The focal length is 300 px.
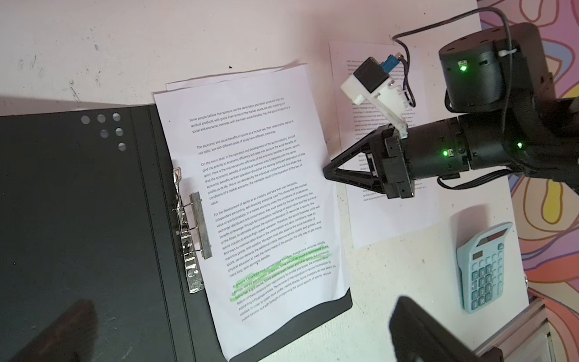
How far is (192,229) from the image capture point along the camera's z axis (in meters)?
0.328

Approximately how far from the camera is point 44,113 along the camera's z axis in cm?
23.8

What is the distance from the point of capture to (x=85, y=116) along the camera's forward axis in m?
0.260

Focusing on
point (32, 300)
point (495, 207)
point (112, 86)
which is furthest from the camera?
point (495, 207)

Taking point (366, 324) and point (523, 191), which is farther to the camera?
point (523, 191)

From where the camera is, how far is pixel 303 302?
1.384 ft

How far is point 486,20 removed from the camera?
29.24 inches

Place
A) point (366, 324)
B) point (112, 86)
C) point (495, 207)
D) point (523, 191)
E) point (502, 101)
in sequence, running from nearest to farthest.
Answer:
point (112, 86), point (502, 101), point (366, 324), point (495, 207), point (523, 191)

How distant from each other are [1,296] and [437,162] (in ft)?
1.454

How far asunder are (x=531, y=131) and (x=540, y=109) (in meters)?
0.020

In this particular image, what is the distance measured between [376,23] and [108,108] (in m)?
0.449

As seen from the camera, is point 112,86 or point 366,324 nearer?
point 112,86

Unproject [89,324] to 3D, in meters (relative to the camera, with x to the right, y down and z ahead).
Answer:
(-0.063, 0.042, 0.088)

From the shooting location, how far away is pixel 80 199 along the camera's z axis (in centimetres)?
26.5

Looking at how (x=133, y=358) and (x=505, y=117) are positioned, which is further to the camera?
(x=505, y=117)

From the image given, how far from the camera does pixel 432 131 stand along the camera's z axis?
0.360 m

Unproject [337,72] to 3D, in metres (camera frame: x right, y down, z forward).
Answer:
(0.070, -0.159, 0.464)

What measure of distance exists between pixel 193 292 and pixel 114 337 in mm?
87

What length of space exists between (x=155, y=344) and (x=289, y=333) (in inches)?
6.76

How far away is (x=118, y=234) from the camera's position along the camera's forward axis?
28.8 cm

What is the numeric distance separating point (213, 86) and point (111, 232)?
194 millimetres

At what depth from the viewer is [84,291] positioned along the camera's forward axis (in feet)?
0.885

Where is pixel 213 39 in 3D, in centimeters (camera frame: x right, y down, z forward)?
(-9.7, -16.7, 34.9)
